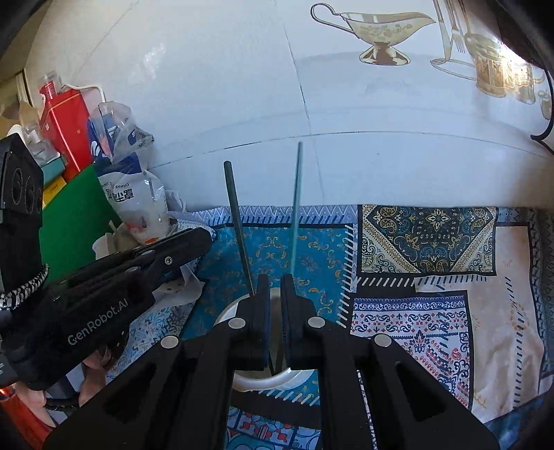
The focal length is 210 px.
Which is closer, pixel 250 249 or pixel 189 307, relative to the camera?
pixel 189 307

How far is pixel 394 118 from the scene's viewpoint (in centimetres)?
18.5

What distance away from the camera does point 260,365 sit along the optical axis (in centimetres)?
6.2

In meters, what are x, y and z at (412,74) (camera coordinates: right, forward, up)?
(0.147, 0.140, 0.160)

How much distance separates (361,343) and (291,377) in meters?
0.093

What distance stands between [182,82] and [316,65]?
175mm

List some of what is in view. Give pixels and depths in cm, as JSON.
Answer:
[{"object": "blue patterned cloth", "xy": [426, 277], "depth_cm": 23.0}, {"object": "teal chopstick", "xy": [296, 204], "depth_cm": 30.2}]

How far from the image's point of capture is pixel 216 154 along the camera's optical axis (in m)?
0.294

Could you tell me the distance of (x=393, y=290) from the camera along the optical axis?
23.8cm

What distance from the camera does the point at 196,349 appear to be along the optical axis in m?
0.065

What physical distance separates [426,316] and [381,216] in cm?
15.0

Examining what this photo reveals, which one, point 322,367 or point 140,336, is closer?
point 322,367

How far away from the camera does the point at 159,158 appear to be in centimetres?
32.9

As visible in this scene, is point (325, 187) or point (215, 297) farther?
point (215, 297)

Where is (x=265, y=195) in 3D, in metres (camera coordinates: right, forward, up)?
(-0.008, 0.324, 0.052)

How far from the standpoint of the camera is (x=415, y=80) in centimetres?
14.3

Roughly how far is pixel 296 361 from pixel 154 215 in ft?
0.895

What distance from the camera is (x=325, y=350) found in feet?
0.200
